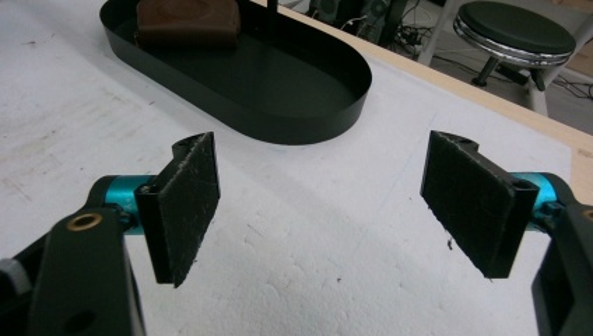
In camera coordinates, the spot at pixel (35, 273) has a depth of 2.6 inches.
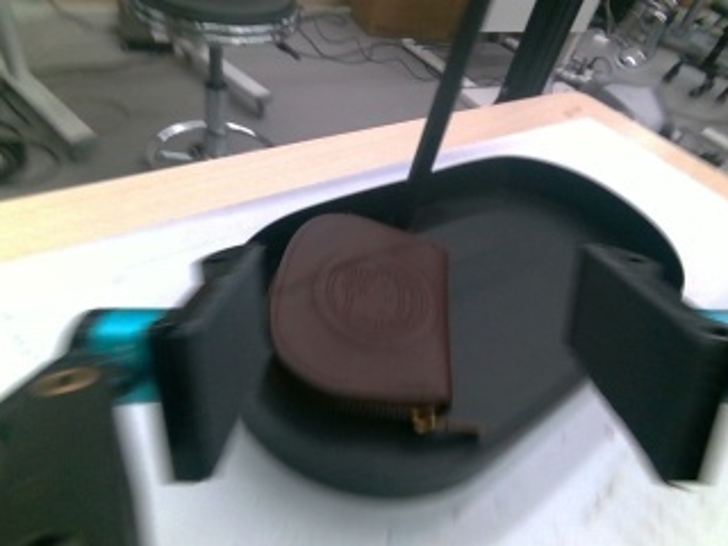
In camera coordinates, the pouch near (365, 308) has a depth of 8.9 inches.
